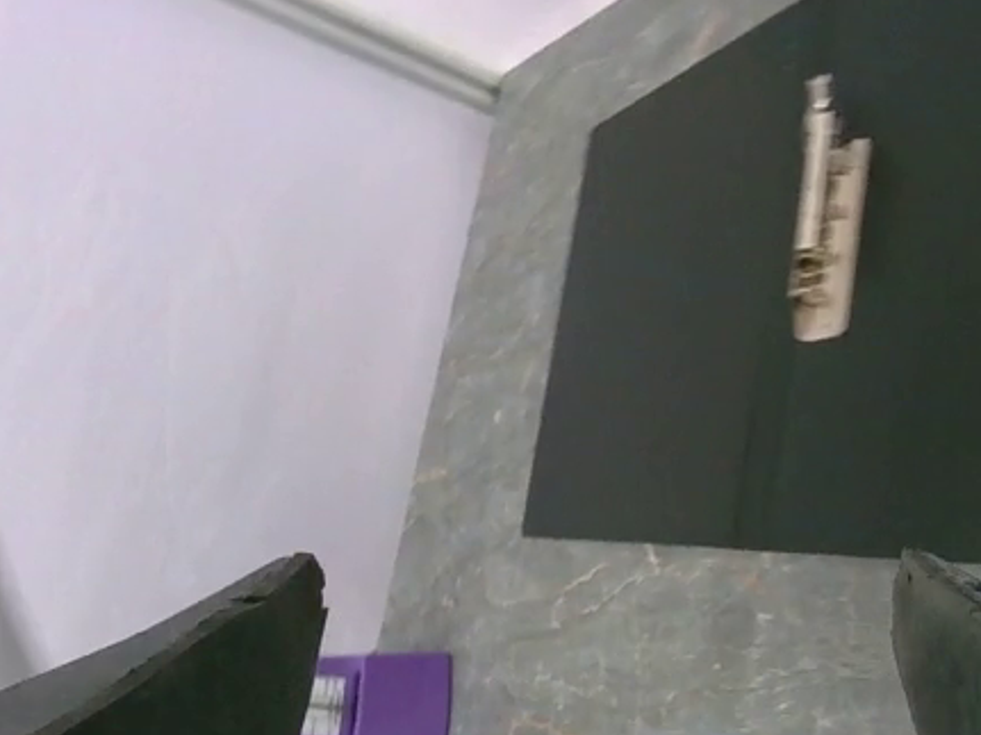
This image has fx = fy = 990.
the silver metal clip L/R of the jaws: Right.
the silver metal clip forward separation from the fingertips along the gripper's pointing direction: 343 mm.
